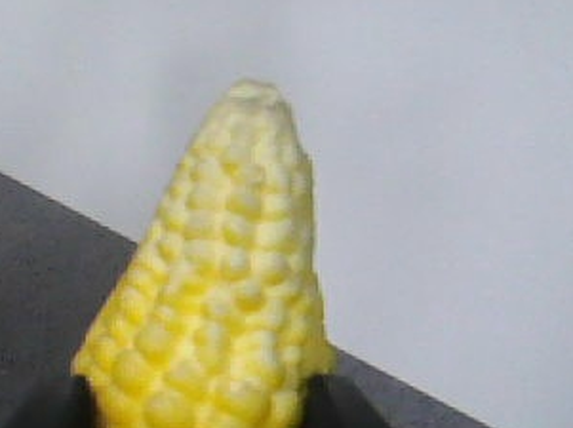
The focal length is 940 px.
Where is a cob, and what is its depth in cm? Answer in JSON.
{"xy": [202, 349], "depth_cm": 10.3}
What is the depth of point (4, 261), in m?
0.684
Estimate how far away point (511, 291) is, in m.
0.540
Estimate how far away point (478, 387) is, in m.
0.581
